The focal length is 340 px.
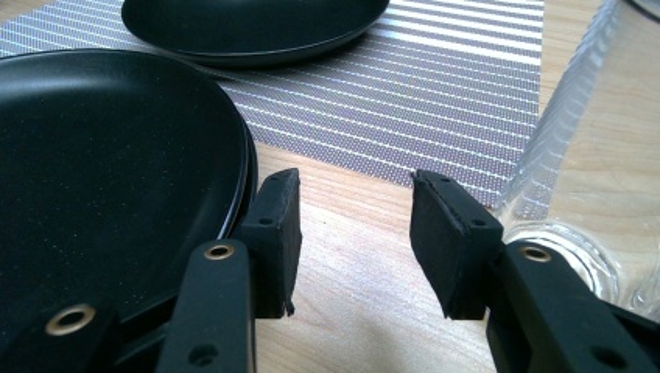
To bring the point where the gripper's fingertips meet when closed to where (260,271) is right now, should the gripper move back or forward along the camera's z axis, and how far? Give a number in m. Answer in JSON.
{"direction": "back", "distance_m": 0.037}

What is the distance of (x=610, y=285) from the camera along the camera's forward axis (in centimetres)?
13.6

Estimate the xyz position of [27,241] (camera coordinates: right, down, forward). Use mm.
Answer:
(-121, 22, 134)

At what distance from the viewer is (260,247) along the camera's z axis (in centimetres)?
7.4

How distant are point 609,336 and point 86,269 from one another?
0.152 meters

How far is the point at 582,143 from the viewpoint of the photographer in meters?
0.189

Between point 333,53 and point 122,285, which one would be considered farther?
point 333,53

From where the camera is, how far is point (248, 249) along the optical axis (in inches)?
2.80

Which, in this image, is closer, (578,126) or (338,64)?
(578,126)

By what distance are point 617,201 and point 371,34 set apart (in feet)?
0.673

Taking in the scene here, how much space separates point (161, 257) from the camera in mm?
126

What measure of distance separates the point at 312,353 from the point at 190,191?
0.082 m

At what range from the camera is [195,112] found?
0.171m

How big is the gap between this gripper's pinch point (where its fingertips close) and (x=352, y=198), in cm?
5.8

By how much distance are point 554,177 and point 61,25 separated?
1.320ft

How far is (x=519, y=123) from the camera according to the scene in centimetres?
20.4

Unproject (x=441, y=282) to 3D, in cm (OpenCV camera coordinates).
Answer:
(2.8, 2.4, 8.3)

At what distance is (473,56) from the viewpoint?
0.838 ft

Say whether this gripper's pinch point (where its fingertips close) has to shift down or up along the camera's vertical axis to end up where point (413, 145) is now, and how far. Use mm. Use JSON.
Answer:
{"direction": "up", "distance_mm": 30}

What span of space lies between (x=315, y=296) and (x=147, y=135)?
116 mm

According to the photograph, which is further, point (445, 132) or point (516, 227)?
point (445, 132)

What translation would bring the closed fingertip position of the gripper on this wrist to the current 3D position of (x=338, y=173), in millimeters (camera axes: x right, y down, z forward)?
(-4, -14, 68)

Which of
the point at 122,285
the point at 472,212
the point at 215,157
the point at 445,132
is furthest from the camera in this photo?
the point at 445,132

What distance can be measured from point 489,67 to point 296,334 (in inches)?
8.91

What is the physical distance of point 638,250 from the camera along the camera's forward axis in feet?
0.478

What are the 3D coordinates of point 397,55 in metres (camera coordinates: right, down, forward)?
(0.052, -0.100, 0.258)

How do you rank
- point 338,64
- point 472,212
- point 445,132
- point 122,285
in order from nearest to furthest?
point 472,212 < point 122,285 < point 445,132 < point 338,64
